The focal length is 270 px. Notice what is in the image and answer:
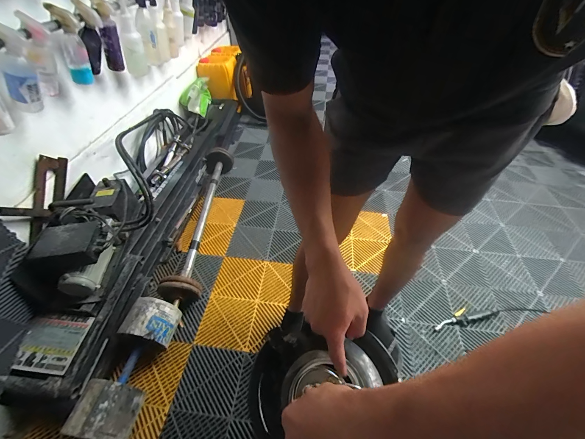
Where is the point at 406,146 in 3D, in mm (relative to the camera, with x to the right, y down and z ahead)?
(213, -136, 500)

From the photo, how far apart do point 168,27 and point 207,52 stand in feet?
2.665

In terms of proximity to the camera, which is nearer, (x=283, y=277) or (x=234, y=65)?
(x=283, y=277)

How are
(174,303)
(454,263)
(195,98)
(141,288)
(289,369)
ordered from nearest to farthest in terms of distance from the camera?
(289,369) → (174,303) → (141,288) → (454,263) → (195,98)

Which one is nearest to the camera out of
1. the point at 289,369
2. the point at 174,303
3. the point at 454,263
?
the point at 289,369

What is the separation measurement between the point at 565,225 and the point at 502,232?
43.6 centimetres

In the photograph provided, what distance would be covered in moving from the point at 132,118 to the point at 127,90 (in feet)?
0.434

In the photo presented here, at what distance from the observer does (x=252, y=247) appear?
4.263ft

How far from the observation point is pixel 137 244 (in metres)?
1.070

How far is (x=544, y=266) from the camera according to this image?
1.262 m

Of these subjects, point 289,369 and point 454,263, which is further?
point 454,263

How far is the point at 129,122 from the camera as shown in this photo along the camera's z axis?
1302mm

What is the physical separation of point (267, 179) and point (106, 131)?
2.767ft

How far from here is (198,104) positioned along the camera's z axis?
1774mm

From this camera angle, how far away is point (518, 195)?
1562 millimetres

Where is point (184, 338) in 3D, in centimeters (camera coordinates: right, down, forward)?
(-40.3, 44.4, 100.0)

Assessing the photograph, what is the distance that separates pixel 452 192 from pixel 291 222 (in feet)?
3.045

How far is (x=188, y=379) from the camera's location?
0.909 meters

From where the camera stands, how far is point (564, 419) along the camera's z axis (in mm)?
155

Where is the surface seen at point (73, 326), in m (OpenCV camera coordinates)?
(-0.696, 0.342, 0.854)

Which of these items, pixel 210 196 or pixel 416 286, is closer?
pixel 416 286

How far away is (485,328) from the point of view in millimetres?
1062

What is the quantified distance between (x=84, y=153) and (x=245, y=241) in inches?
29.50
